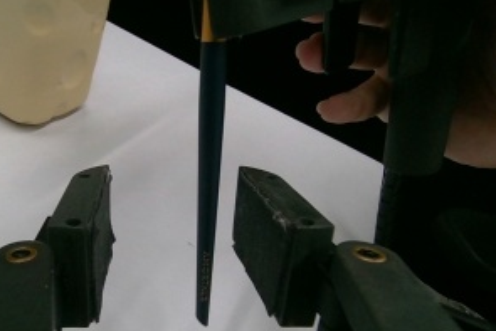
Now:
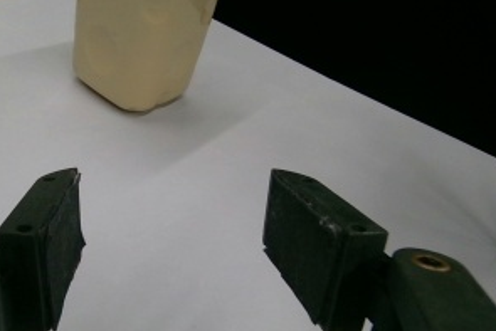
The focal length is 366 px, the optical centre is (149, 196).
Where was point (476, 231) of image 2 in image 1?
[353, 221]
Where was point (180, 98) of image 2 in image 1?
[80, 109]
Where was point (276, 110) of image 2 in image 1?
[178, 117]
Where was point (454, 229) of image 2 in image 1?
[336, 221]
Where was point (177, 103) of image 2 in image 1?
[77, 114]
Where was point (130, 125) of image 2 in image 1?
[25, 139]
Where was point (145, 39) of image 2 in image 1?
[31, 50]
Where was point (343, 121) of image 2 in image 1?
[241, 126]
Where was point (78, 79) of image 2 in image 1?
out of view
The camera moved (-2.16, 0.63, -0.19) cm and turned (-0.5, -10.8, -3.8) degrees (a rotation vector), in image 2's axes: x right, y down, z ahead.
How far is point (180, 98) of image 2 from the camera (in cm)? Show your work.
Same point in image 1: (80, 109)
Lens distortion: small
Without the rotation = (80, 109) rotated by (0.5, 10.8, 3.8) degrees = (156, 105)
Parallax in x = 156 − 180 = -24 px
Pixels from centre = 156 − 149 = 7 px
Depth = (focal length × move right − pixels from centre × move ahead) ÷ parallax = (366 × (-2.16) − 7 × (-0.19)) ÷ (-24) = (-790.56 − (-1.33)) ÷ (-24) = -789.23 ÷ (-24) = 32.9 cm
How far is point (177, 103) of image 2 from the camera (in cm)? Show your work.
Same point in image 1: (77, 114)
Lens distortion: small
Without the rotation = (77, 114) rotated by (0.5, 10.8, 3.8) degrees = (152, 110)
Parallax in x = 152 − 177 = -25 px
Pixels from centre = 152 − 149 = 3 px
Depth = (focal length × move right − pixels from centre × move ahead) ÷ parallax = (366 × (-2.16) − 3 × (-0.19)) ÷ (-25) = (-790.56 − (-0.57)) ÷ (-25) = -789.99 ÷ (-25) = 31.6 cm
